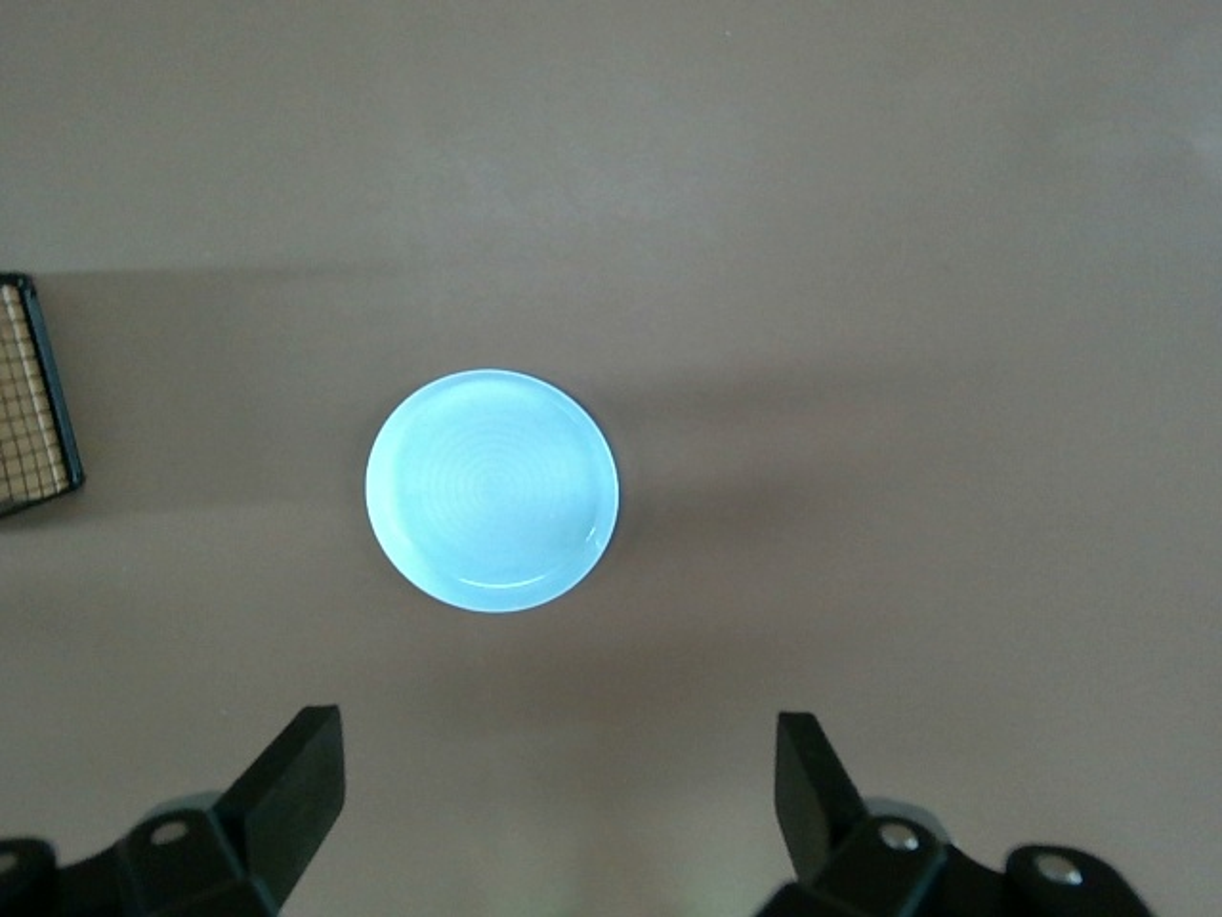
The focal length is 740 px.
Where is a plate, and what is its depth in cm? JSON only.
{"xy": [489, 476], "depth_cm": 55.7}
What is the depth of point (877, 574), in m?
0.58
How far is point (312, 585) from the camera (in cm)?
57.9
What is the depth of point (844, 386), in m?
0.55
